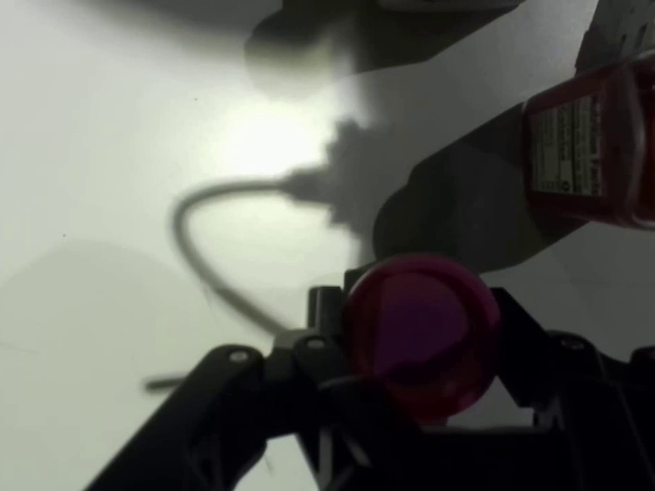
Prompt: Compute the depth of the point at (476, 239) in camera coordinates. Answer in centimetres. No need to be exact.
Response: Around 20 centimeters.

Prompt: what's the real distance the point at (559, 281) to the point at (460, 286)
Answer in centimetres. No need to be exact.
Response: Around 7 centimeters.

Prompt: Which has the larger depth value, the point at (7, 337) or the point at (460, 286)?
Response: The point at (7, 337).

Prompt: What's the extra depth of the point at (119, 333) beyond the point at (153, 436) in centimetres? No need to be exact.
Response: Around 13 centimeters.

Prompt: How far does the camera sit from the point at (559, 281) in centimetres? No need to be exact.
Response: Around 20 centimeters.

